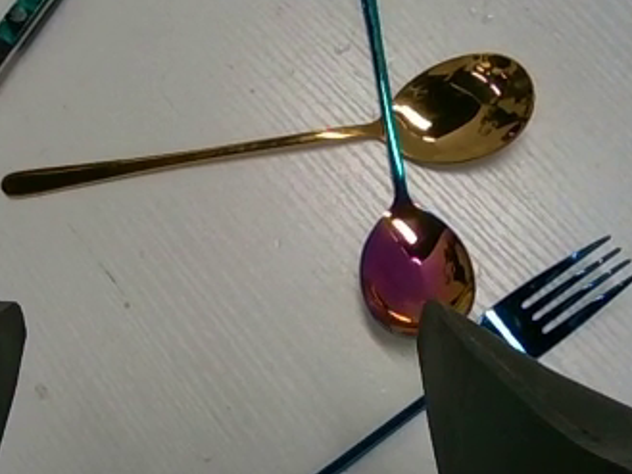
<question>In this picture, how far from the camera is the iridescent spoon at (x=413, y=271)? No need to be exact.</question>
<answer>approximately 10 inches</answer>
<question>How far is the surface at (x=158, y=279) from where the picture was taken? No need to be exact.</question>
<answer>approximately 11 inches</answer>
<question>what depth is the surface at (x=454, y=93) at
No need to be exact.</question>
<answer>approximately 10 inches</answer>
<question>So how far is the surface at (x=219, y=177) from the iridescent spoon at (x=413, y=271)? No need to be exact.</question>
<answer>approximately 3 inches</answer>
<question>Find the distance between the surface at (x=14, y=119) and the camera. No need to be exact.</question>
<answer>approximately 12 inches</answer>
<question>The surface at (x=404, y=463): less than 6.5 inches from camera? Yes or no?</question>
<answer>no</answer>
